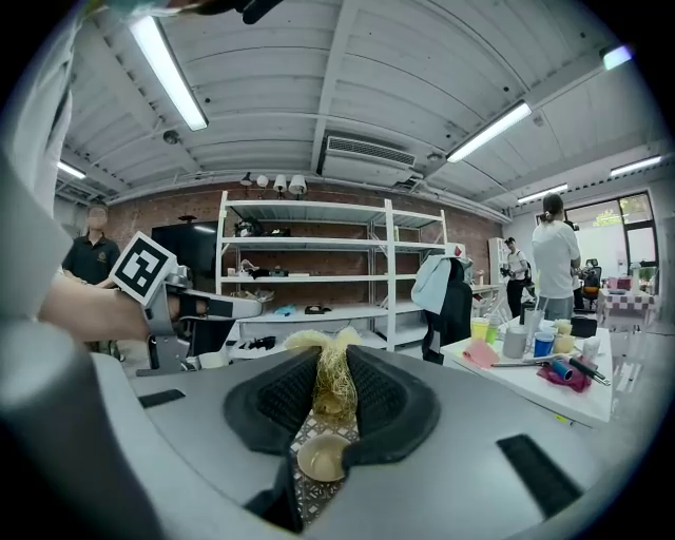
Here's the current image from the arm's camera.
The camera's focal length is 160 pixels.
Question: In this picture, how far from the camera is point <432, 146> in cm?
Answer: Estimated at 158 cm.

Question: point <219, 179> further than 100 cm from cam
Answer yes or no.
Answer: Yes.

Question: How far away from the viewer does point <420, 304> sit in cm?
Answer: It's 99 cm away.

